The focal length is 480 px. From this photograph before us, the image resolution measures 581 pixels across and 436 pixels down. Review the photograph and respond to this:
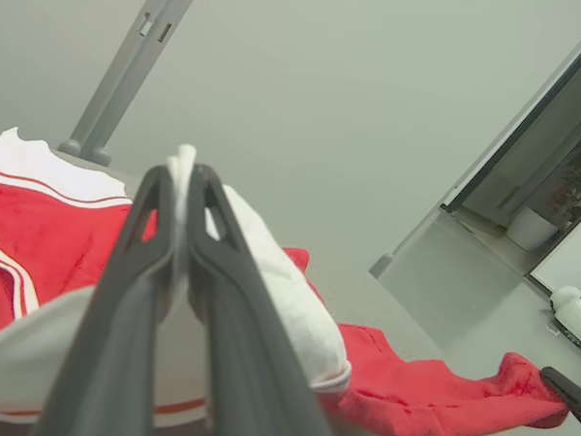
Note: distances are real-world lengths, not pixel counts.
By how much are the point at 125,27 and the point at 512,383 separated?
2.163 feet

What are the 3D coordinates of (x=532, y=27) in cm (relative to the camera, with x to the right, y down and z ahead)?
(53.6, -43.1, 117.4)

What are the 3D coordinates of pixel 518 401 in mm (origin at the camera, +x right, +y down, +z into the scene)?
(137, 112, 350)

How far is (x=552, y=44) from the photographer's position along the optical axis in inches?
49.11

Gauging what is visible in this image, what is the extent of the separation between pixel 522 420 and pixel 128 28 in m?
0.680

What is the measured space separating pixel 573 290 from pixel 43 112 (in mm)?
3624

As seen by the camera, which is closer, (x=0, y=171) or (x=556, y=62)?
(x=0, y=171)

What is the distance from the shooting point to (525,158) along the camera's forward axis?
15.600 feet

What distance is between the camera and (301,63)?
931mm

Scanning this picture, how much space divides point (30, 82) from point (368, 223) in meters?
0.955

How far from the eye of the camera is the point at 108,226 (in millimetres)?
371

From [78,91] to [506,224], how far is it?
4718 mm

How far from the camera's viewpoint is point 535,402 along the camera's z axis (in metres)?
0.356

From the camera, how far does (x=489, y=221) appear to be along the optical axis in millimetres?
4966

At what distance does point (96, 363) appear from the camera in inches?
2.43

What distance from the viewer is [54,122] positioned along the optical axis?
74.1cm

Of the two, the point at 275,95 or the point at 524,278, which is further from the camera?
the point at 524,278

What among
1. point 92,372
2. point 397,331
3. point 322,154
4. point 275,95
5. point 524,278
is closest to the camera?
point 92,372

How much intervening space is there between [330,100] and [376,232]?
1.646 feet

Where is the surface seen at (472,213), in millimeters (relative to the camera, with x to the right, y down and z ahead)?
(1649, -66, 5024)

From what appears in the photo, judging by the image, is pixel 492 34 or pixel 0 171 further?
pixel 492 34

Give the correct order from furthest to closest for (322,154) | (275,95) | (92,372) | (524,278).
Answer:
1. (524,278)
2. (322,154)
3. (275,95)
4. (92,372)

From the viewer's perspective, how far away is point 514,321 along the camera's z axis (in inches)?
121.11
